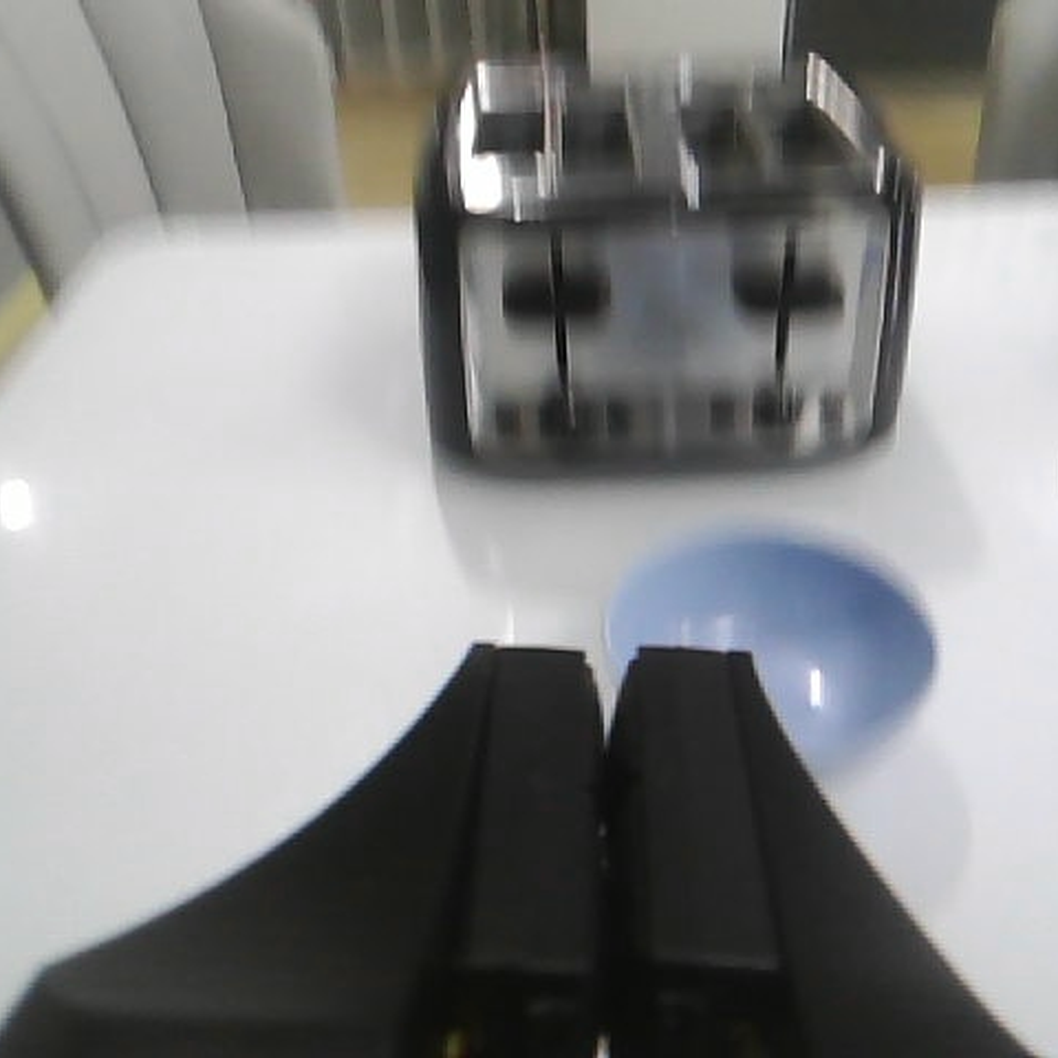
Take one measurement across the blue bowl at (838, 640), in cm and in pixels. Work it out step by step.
Real size ≈ 12.8 cm
Opposite edges: (636, 566), (911, 702)
Size in pixels = √((911 - 636)² + (702 - 566)²) = 307 px
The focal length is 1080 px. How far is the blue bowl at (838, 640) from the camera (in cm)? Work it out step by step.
Depth = focal length · real size / size in pixels = 1080 · 12.8 / 307 = 45.0 cm
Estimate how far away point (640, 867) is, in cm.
8.1
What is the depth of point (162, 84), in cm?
152.7
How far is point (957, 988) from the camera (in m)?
0.069
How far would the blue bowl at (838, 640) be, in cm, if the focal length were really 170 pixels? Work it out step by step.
Depth = focal length · real size / size in pixels = 170 · 12.8 / 307 = 7.1 cm
